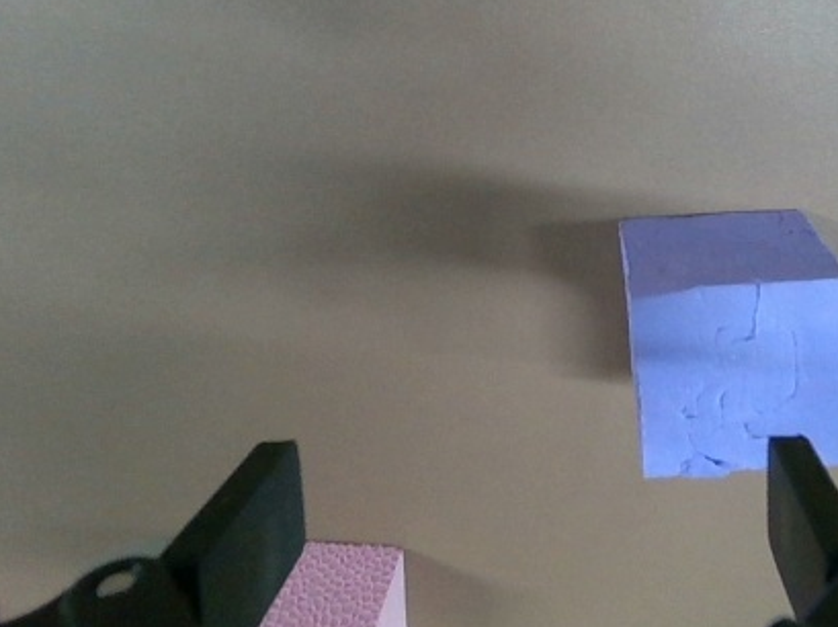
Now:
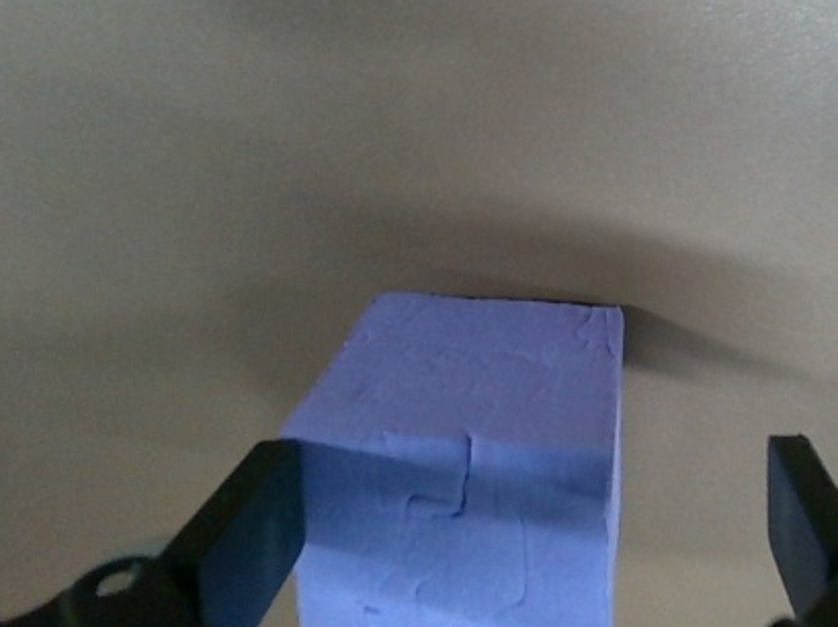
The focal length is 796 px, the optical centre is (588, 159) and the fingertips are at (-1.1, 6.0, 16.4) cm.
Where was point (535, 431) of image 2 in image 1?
[797, 275]
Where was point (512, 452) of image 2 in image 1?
[787, 289]
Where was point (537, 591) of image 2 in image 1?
[804, 387]
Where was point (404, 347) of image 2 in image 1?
[669, 245]
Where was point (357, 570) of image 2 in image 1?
[682, 388]
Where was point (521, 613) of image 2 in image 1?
[793, 403]
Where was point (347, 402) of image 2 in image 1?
[659, 276]
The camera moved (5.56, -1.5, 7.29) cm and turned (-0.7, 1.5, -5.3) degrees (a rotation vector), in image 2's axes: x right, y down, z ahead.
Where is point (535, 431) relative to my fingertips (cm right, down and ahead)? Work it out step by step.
Same point in image 1: (797, 275)
Lens distortion: small
Corrected for the turn = (797, 275) rotated by (0.7, -1.5, 5.3) degrees = (764, 282)
Disparity in x = 764 − 535 = 229 px
Pixels from centre = 764 − 588 = 176 px
Depth = (focal length × move right − pixels from centre × move ahead) / disparity = (796 × 5.56 − 176 × 7.29) / 229 = (4425.76 − 1283.04) / 229 = 3142.72 / 229 = 13.7 cm
Right of the camera = (x − centre x) × depth / focal length = (535 − 588) × 13.7 / 796 = -0.9 cm
Down from the camera = (y − centre y) × depth / focal length = (431 − 159) × 13.7 / 796 = 4.7 cm
From the fingertips = (right, down, depth) − fingertips = (-0.9, 4.7, 13.7) − (-1.1, 6.0, 16.4) = (0.2, -1.3, -2.7) cm
Would closing now pinch that exact spot? maybe
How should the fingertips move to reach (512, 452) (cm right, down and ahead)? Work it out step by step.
Same point in image 1: (787, 289)
Lens distortion: small
Corrected for the turn = (787, 289) rotated by (0.7, -1.5, 5.3) degrees = (752, 295)
Disparity in x = 752 − 512 = 240 px
Pixels from centre = 752 − 588 = 164 px
Depth = (focal length × move right − pixels from centre × move ahead) / disparity = (796 × 5.56 − 164 × 7.29) / 240 = (4425.76 − 1195.56) / 240 = 3230.2 / 240 = 13.5 cm
Right of the camera = (x − centre x) × depth / focal length = (512 − 588) × 13.5 / 796 = -1.3 cm
Down from the camera = (y − centre y) × depth / focal length = (452 − 159) × 13.5 / 796 = 5.0 cm
From the fingertips = (right, down, depth) − fingertips = (-1.3, 5.0, 13.5) − (-1.1, 6.0, 16.4) = (-0.2, -1.0, -2.9) cm
Would closing now pinch that exact spot? maybe
